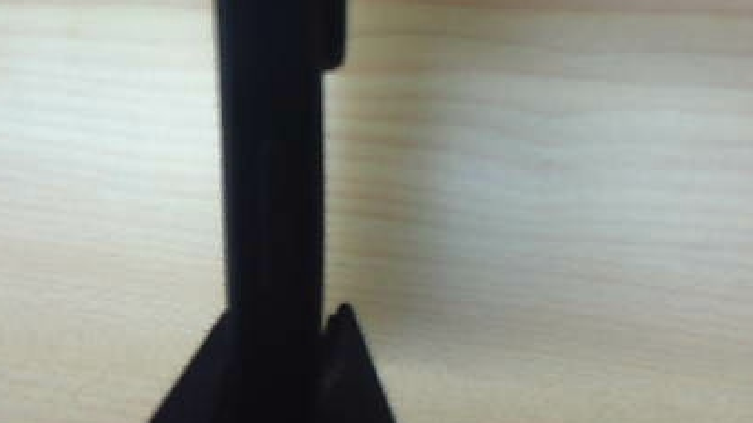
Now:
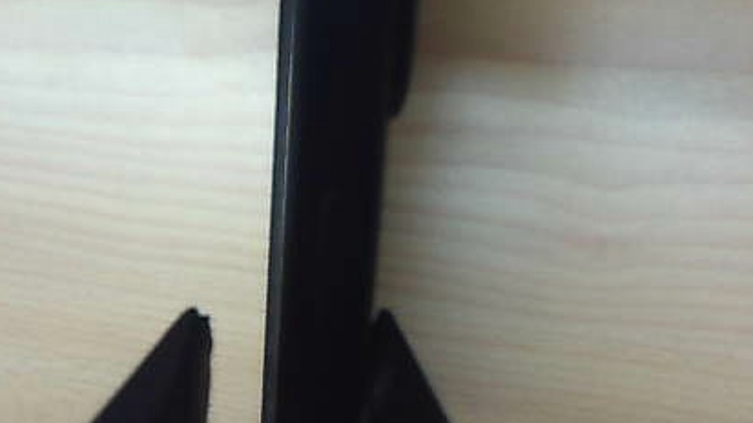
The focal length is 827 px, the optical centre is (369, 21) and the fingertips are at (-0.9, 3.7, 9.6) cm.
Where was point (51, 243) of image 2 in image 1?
[69, 181]
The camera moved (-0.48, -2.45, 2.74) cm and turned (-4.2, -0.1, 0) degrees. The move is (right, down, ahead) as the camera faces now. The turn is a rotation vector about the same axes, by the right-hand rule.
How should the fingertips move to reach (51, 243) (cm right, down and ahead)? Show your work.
In image 1: (69, 181)
Lens distortion: small
With the camera's turn undone = (69, 181) rotated by (4.2, 0.1, 0) degrees = (74, 119)
Shift in y = 119 − 243 = -124 px
Pixels from centre = 119 − 21 = 98 px
Depth = (focal length × move down − pixels from centre × move ahead) / shift = (827 × (-2.45) − 98 × 2.74) / (-124) = (-2026.15 − 268.52) / (-124) = -2294.67 / (-124) = 18.5 cm
Right of the camera = (x − centre x) × depth / focal length = (51 − 369) × 18.5 / 827 = -7.1 cm
Down from the camera = (y − centre y) × depth / focal length = (243 − 21) × 18.5 / 827 = 5.0 cm
Offset = (right, down, depth) − fingertips = (-7.1, 5.0, 18.5) − (-0.9, 3.7, 9.6) = (-6.2, 1.3, 8.9) cm
Would the fingertips close on that exact spot? no
